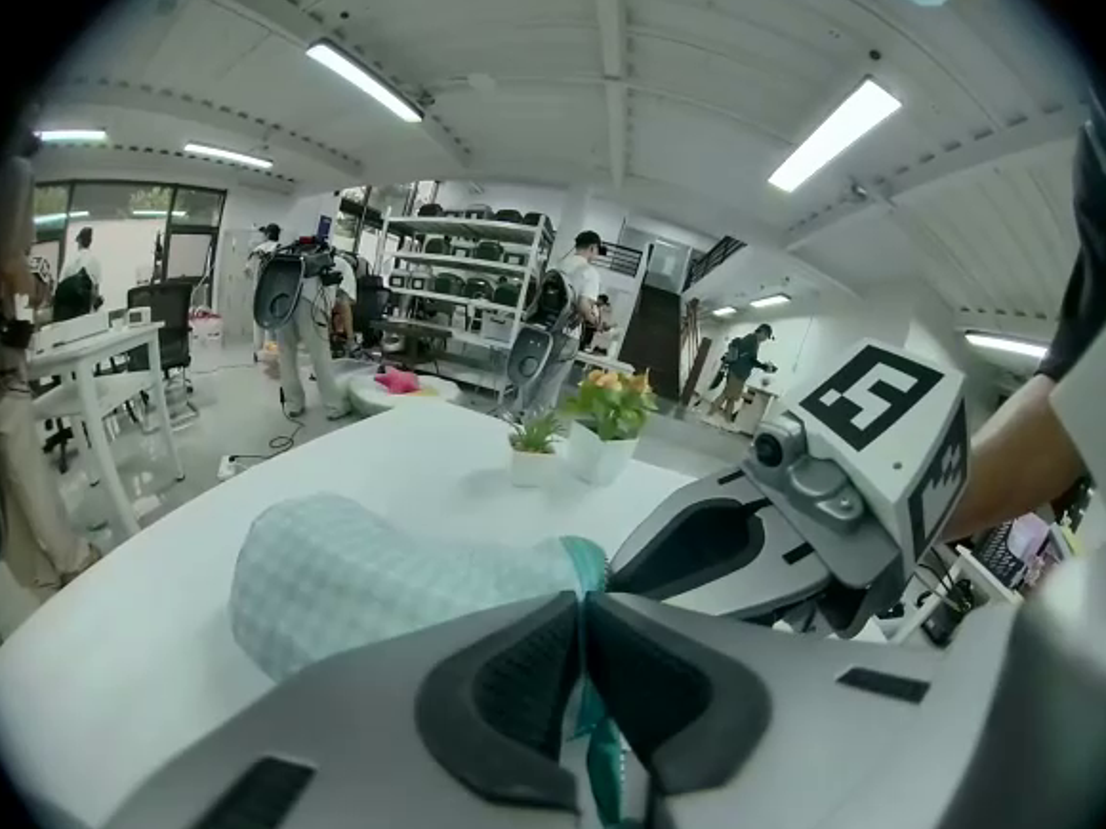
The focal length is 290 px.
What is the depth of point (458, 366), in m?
3.182
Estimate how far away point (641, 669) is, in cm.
7.3
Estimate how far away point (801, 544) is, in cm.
10.5
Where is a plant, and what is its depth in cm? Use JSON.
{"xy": [614, 404], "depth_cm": 33.2}
